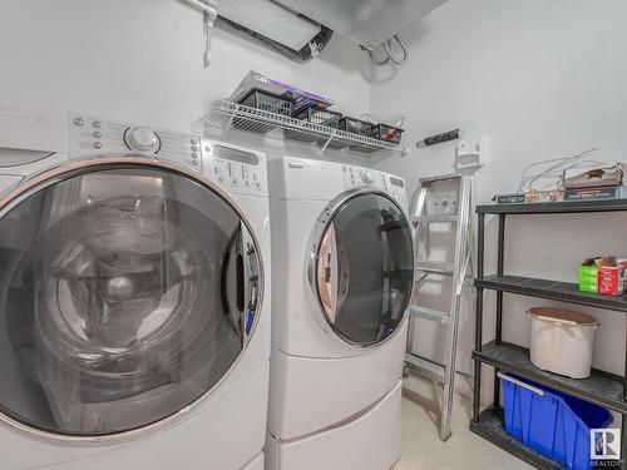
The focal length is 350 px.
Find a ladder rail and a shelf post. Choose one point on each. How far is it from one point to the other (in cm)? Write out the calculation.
Ladder rail: pixel (455, 292), depth ≈ 165.6 cm
Shelf post: pixel (478, 323), depth ≈ 163.7 cm
Gap in the image plane ≈ 17.2 cm
Depth gap = 165.6 - 163.7 = 1.9 cm
Total distance = √(gap in the image plane² + depth gap²) = √(17.2² + 1.9²) = 17.3 cm
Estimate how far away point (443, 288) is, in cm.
198.5
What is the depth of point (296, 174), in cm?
115.0
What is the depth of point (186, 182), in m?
0.921
